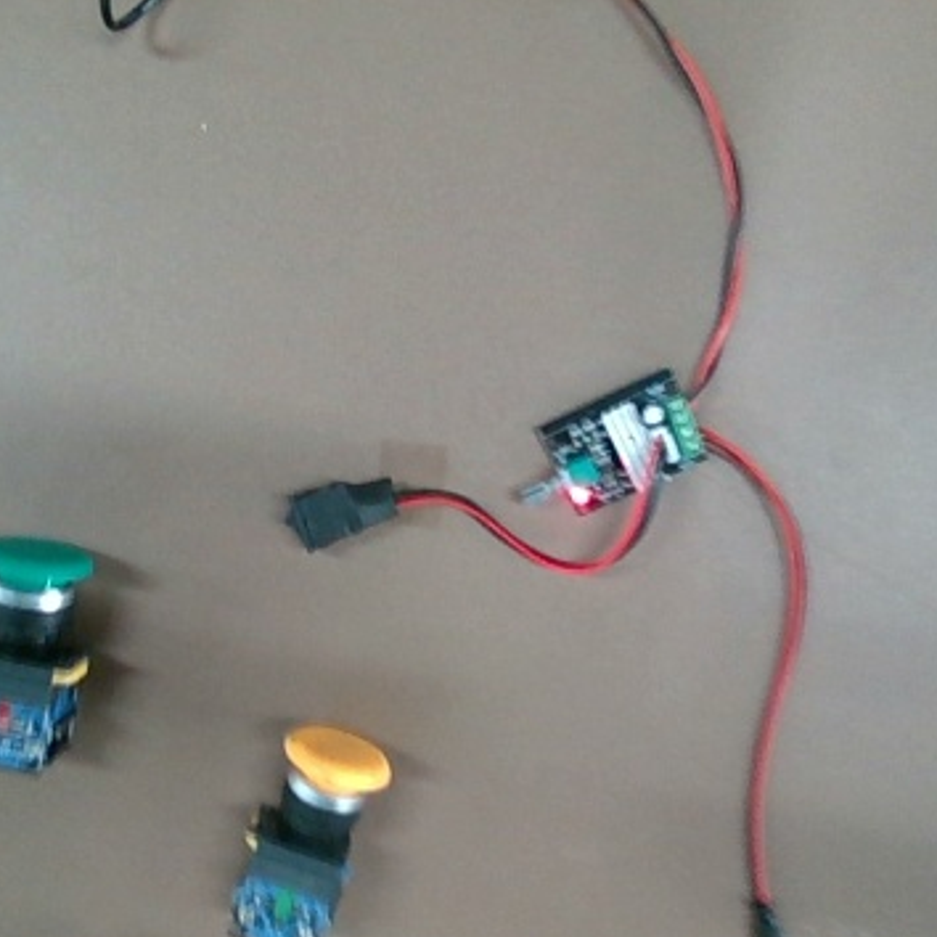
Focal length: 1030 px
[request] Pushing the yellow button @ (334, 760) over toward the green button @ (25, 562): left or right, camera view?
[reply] Left.
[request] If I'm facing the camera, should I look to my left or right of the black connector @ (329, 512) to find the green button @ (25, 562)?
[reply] Right.
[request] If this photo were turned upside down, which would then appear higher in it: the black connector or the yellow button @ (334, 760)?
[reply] The yellow button.
